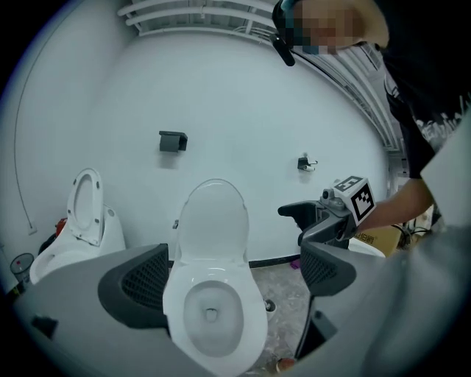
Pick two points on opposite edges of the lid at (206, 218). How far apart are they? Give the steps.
Real size ≈ 34.1 cm
Endpoints: (180, 218), (248, 220)
Size in pixels = √((248 − 180)² + (220 − 218)²) = 68 px
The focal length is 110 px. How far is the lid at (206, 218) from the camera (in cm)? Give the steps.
Distance from the camera = focal length × real size ÷ size in pixels = 110 × 34.1 ÷ 68 = 55.2 cm
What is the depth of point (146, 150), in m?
0.671
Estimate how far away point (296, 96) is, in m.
0.895
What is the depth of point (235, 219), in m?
0.557
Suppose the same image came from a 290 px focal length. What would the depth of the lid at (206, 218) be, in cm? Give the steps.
Distance from the camera = focal length × real size ÷ size in pixels = 290 × 34.1 ÷ 68 = 145.4 cm
